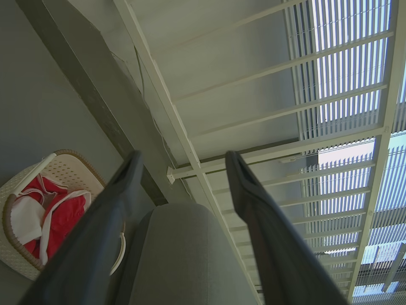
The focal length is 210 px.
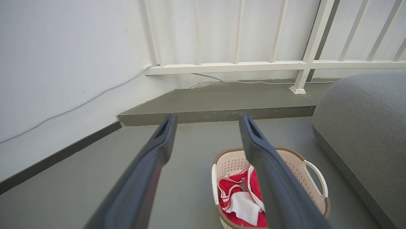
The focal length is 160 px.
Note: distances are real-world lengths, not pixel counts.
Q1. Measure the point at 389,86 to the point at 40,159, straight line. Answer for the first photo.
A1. roughly 120.4 centimeters

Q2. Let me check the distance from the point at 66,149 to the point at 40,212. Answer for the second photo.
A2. roughly 25.4 centimeters

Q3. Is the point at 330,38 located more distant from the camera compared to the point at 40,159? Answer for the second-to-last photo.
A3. yes

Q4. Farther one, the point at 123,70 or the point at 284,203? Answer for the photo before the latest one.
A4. the point at 284,203

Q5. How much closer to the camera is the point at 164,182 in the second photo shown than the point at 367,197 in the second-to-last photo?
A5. 63.4 centimeters

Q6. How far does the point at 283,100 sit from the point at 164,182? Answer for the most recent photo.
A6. roughly 74.4 centimeters

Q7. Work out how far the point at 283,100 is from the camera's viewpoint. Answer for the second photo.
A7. roughly 86.5 centimeters

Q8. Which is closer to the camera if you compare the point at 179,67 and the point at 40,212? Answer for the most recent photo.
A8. the point at 40,212

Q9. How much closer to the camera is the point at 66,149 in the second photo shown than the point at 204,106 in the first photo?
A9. 30.5 centimeters

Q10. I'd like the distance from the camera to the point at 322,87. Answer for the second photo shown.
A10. roughly 98.3 centimeters

